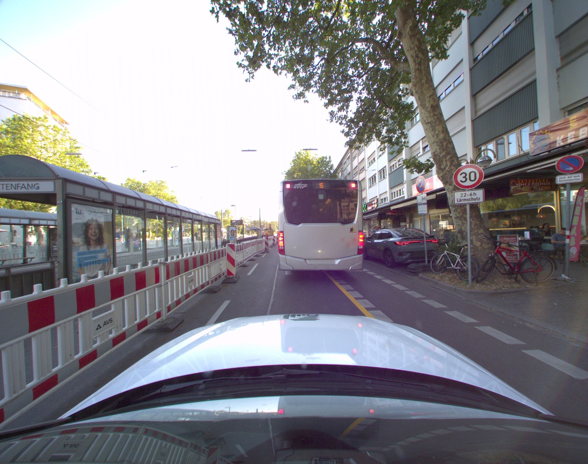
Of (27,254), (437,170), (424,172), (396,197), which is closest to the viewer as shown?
(437,170)

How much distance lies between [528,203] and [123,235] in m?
21.5

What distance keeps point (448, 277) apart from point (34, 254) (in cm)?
2176

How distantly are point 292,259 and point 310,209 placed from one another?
5.08ft

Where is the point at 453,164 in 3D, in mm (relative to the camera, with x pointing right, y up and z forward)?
(4110, 1734, 5814)

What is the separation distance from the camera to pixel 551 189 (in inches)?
334

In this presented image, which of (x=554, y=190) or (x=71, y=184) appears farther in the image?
(x=554, y=190)

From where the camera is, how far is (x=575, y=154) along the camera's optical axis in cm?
629

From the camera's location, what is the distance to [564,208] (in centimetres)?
847

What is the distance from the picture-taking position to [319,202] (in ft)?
20.9

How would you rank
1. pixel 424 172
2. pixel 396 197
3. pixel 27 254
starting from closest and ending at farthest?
pixel 424 172, pixel 27 254, pixel 396 197

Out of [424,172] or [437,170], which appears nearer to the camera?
[437,170]

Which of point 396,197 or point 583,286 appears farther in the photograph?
point 396,197

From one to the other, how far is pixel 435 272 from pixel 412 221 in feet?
45.8

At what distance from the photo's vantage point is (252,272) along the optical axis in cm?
827

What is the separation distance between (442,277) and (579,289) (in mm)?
2446

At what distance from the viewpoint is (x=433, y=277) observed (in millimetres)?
6500

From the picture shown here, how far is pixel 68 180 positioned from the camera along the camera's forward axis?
185 inches

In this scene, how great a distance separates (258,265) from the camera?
10355mm

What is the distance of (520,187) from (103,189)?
542 inches

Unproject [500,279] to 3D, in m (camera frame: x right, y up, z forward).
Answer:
(5.11, -1.21, 5.56)

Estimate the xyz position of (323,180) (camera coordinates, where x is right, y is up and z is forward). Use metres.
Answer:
(0.75, 1.45, 6.44)

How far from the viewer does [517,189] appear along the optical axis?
846 cm
